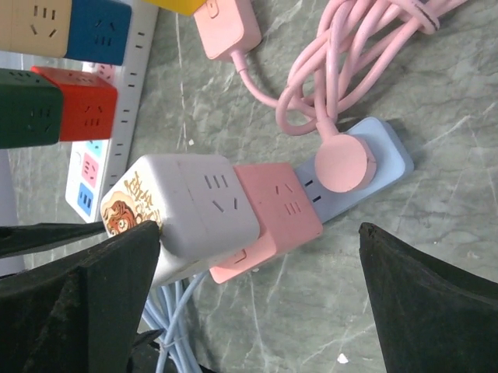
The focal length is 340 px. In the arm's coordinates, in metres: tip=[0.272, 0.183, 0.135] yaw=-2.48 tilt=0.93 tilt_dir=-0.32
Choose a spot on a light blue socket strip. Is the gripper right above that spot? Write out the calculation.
Light blue socket strip: pixel (373, 130)
Going straight down, the gripper lands at: (349, 196)
Offset right in the picture: about 0.015 m
Offset up in the picture: about 0.044 m
Picture right, in the arm's axes = (cos(yaw), sin(yaw)) = (cos(-2.48), sin(-2.48)) = (-0.789, -0.614)
Picture up, in the arm's axes = (-sin(yaw), cos(yaw)) = (0.614, -0.789)
Move = offset right * picture right + offset up * picture up = 0.015 * (-0.789, -0.614) + 0.044 * (0.614, -0.789) = (0.015, -0.044) m
New position = tip + move = (0.272, 0.183) + (0.015, -0.044) = (0.287, 0.139) m
Length of the move = sqrt(0.015^2 + (-0.044)^2) = 0.046 m
Lined up (within 0.02 m)? 0.046 >= 0.02, so no
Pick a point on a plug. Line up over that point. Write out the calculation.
Plug: pixel (225, 17)
Going straight down, the gripper lands at: (349, 196)
Offset right in the picture: about -0.107 m
Offset up in the picture: about 0.134 m
Picture right, in the arm's axes = (cos(yaw), sin(yaw)) = (cos(-2.48), sin(-2.48)) = (-0.789, -0.614)
Picture up, in the arm's axes = (-sin(yaw), cos(yaw)) = (0.614, -0.789)
Move = offset right * picture right + offset up * picture up = -0.107 * (-0.789, -0.614) + 0.134 * (0.614, -0.789) = (0.167, -0.040) m
New position = tip + move = (0.272, 0.183) + (0.167, -0.040) = (0.439, 0.143) m
Length of the move = sqrt(0.167^2 + (-0.040)^2) = 0.172 m
Lined up before the move (within 0.02 m)? 0.172 >= 0.02, so no
